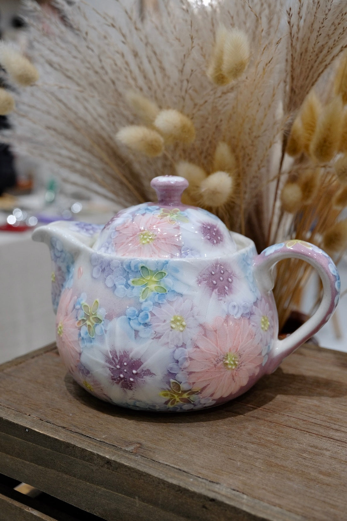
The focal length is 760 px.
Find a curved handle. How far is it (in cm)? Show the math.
Pixel: (326, 300)
Edge pixels: (299, 240), (299, 345)
Apparent size = 345 − 240 = 105 px
Real size ≈ 6.1 cm
Depth = focal length × real size ÷ apparent size = 760 × 6.1 ÷ 105 = 44.2 cm
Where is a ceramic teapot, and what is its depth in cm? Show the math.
Pixel: (172, 303)
Edge pixels: (53, 293), (328, 318)
Apparent size = √((328 − 53)² + (318 − 293)²) = 276 px
Real size ≈ 15.7 cm
Depth = focal length × real size ÷ apparent size = 760 × 15.7 ÷ 276 = 43.2 cm
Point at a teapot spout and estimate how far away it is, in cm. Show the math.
Pixel: (64, 250)
Edge pixels: (54, 310), (72, 222)
Apparent size = √((72 − 54)² + (310 − 222)²) = 90 px
Real size ≈ 5.6 cm
Depth = focal length × real size ÷ apparent size = 760 × 5.6 ÷ 90 = 47.3 cm
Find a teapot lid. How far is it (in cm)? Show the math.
Pixel: (165, 227)
Edge pixels: (102, 230), (226, 227)
Apparent size = √((226 − 102)² + (230 − 227)²) = 124 px
Real size ≈ 7.3 cm
Depth = focal length × real size ÷ apparent size = 760 × 7.3 ÷ 124 = 44.7 cm
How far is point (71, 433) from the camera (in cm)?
42.3
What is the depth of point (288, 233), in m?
0.564
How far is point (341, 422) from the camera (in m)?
0.441
